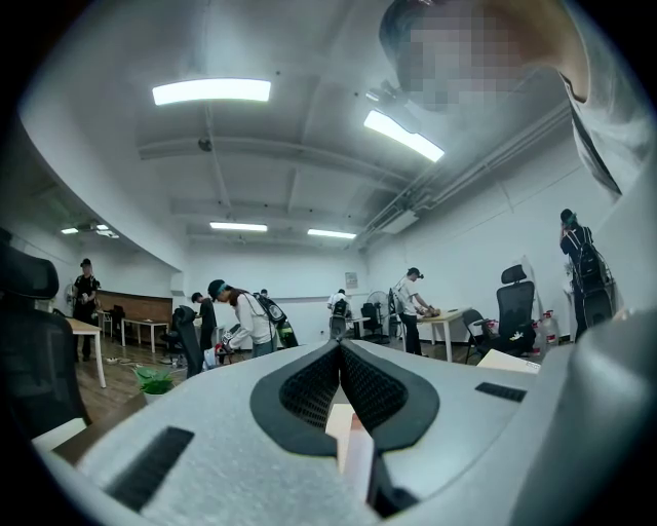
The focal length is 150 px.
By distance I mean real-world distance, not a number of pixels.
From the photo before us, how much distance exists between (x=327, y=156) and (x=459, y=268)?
10.407 ft

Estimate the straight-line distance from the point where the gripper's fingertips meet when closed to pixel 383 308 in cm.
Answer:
460.3

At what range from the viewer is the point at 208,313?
2651mm

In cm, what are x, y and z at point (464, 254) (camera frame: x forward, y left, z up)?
(243.8, -246.6, 17.3)

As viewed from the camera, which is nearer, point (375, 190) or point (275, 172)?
point (275, 172)

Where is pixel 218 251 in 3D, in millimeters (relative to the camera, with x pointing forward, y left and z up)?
(3745, 3246, 341)

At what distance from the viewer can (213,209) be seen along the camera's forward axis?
113.99 inches

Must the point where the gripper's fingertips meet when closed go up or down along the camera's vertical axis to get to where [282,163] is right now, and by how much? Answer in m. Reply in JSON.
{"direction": "up", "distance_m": 1.644}

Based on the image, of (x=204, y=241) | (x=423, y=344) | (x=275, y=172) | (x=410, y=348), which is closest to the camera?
(x=410, y=348)

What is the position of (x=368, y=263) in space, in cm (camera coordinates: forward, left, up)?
(531.4, -117.1, -0.6)

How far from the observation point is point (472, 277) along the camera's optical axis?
7.470ft

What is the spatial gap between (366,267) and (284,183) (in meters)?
3.73

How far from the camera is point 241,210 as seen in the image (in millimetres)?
3166

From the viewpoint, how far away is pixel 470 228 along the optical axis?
2304 millimetres

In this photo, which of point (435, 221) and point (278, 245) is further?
point (278, 245)

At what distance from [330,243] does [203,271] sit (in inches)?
147.70

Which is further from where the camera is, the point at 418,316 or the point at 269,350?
the point at 418,316

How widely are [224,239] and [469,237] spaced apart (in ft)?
19.14

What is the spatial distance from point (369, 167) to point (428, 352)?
3.66m

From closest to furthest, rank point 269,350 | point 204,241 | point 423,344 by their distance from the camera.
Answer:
point 269,350 → point 423,344 → point 204,241

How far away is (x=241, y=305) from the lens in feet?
4.45

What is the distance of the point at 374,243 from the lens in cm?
503.6

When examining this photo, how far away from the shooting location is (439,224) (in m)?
2.92

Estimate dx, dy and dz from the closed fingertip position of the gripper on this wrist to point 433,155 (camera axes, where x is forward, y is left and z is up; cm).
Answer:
(148.9, -130.4, 147.9)

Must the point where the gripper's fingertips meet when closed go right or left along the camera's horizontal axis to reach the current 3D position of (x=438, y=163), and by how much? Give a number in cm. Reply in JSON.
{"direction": "right", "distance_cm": 190.0}

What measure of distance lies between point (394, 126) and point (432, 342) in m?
3.81

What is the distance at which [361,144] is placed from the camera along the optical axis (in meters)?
2.22
